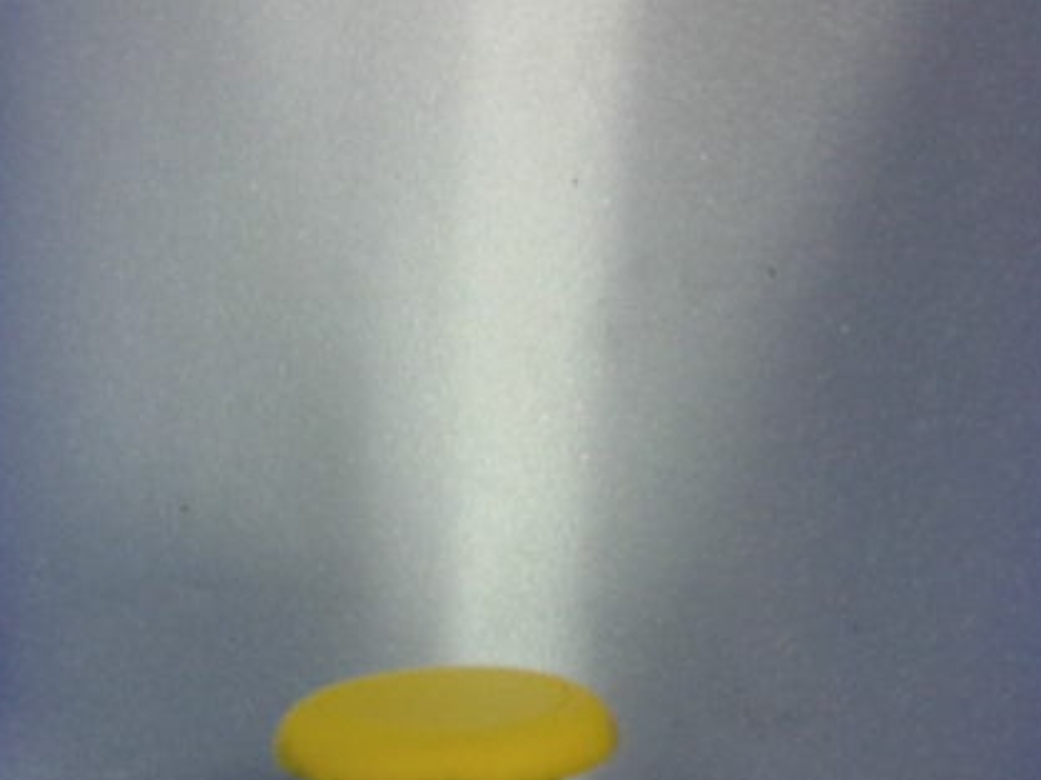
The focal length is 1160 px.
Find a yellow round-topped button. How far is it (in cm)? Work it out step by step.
Location: (424, 748)
Edge pixels: (277, 752), (608, 752)
Size in pixels = 608 - 277 = 331 px
Physical size ≈ 4.4 cm
Distance from the camera = focal length * physical size / size in pixels = 1160 * 4.4 / 331 = 15.4 cm
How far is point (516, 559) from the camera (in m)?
0.178
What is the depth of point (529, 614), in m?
0.178
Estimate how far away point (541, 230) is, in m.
0.174
